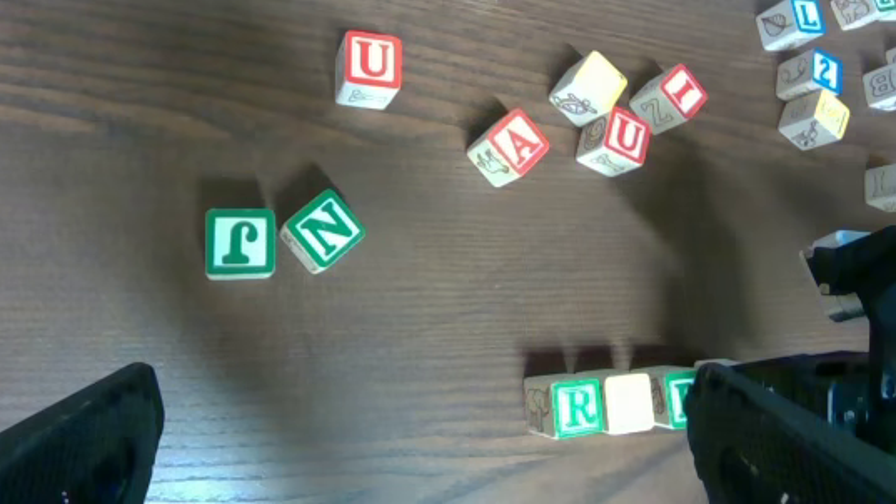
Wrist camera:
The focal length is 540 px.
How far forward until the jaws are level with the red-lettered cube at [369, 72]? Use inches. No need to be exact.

8

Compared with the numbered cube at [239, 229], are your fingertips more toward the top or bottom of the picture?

bottom

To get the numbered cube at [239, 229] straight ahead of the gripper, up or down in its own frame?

down

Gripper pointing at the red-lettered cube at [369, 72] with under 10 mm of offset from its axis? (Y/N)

N

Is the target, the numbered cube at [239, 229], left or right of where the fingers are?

left

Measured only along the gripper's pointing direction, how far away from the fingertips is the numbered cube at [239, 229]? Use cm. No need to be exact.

15

